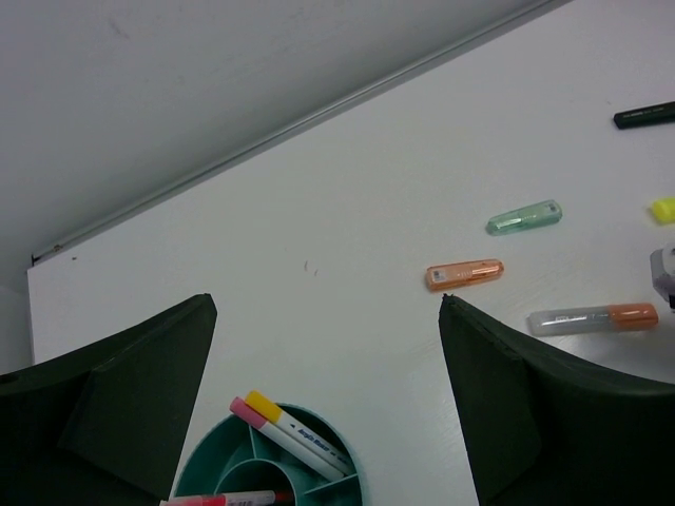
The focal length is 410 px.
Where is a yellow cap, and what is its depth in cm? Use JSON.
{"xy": [256, 401], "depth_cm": 32.7}
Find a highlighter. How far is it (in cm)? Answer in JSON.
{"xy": [446, 276], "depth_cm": 45.7}
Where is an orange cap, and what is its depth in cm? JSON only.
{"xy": [629, 316], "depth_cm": 40.1}
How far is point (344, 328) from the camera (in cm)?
46.0
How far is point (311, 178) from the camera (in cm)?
58.3
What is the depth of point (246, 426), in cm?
35.9
